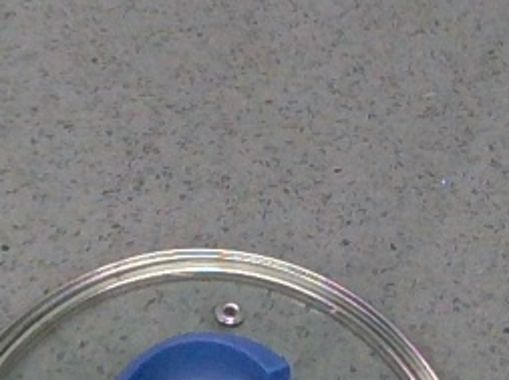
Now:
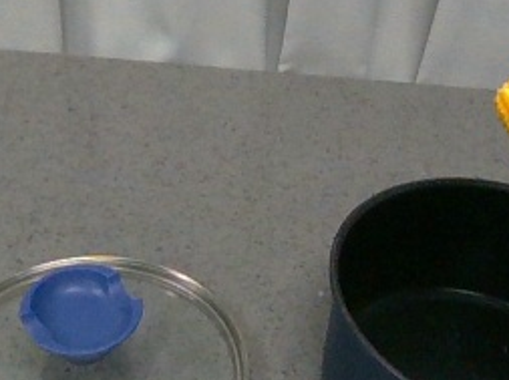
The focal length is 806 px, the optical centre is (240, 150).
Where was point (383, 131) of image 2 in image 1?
out of view
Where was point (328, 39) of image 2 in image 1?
out of view
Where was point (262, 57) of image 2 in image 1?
out of view
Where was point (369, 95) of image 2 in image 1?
out of view
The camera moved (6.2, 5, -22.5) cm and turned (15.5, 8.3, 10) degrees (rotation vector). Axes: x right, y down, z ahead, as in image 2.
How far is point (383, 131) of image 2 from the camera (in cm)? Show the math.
Same point in image 1: out of view, so can't triangulate
Depth ≈ 65.3 cm
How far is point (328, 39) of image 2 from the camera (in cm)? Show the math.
Same point in image 1: out of view, so can't triangulate
Depth ≈ 70.2 cm
